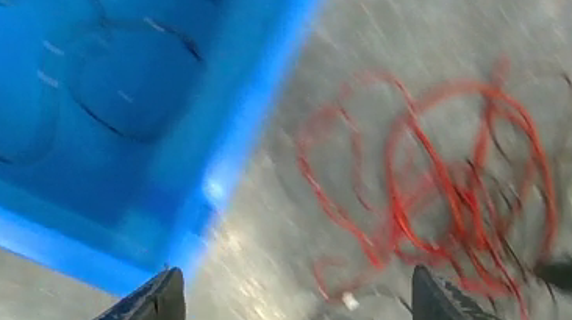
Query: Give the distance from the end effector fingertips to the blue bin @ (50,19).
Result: about 0.215 m
